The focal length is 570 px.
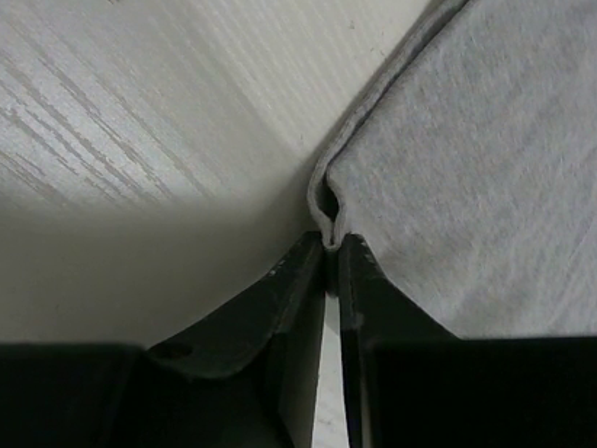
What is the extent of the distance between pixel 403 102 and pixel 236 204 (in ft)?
0.220

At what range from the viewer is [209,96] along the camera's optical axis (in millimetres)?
127

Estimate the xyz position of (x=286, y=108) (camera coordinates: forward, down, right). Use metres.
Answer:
(0.143, -0.029, -0.003)

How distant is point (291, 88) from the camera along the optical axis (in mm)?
142

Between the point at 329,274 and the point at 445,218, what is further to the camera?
the point at 445,218

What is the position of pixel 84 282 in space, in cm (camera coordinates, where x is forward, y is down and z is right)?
(11.7, 1.1, -4.2)

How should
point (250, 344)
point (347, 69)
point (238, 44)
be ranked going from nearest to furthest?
1. point (250, 344)
2. point (238, 44)
3. point (347, 69)

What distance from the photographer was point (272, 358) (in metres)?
0.082

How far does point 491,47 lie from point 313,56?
0.091 meters

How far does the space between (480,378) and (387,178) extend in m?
0.146

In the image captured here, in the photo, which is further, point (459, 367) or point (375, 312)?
point (375, 312)

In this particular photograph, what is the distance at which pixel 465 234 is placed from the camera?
216 millimetres

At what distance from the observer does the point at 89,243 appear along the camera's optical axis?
0.380ft

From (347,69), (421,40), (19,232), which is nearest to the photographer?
(19,232)

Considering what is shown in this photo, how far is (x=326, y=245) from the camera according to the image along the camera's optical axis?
6.19 inches

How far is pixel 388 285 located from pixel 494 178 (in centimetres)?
14.0

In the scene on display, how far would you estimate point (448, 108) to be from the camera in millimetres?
191

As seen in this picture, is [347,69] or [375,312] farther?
[347,69]

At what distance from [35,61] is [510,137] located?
184mm

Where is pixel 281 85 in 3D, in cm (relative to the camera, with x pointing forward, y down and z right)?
(14.0, -3.5, -0.4)

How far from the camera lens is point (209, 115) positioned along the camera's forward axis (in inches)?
5.04

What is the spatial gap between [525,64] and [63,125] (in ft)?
0.613

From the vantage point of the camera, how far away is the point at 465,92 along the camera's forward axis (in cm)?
19.6
